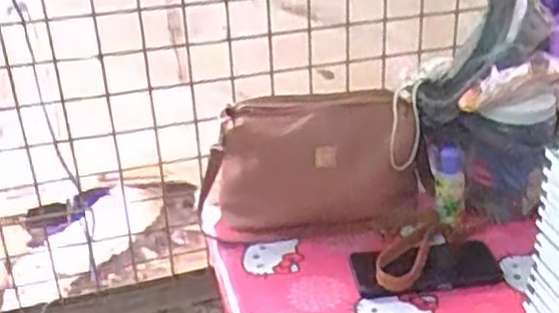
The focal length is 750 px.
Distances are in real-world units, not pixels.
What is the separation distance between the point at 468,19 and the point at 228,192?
413mm

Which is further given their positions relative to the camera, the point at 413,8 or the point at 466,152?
the point at 413,8

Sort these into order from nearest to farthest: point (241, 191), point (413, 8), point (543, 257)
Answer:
point (543, 257) < point (241, 191) < point (413, 8)

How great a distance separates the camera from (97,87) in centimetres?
99.0

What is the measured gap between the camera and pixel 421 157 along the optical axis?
967 mm

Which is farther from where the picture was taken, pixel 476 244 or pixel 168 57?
pixel 168 57

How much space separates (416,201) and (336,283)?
18.2cm

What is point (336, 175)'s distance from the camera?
0.942 metres

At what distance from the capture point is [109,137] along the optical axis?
1.022m

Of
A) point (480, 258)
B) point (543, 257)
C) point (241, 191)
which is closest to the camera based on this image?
point (543, 257)

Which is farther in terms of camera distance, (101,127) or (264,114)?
(101,127)

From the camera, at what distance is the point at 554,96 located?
92.5 centimetres

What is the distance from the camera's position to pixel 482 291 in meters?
0.819

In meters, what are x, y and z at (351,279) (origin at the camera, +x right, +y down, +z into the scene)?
(0.082, 0.142, 0.859)

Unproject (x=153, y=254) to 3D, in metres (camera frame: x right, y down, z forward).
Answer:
(-0.412, 0.322, 2.480)

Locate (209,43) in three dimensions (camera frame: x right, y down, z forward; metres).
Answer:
(-0.093, -0.152, 1.018)

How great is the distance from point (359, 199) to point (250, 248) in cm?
15.2

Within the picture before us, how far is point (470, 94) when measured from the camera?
0.914 m

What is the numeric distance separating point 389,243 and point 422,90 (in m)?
0.198

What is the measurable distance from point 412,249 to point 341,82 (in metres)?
0.317

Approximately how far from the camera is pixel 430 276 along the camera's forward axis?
0.844m

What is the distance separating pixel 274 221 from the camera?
0.949m

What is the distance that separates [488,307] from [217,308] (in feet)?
1.529
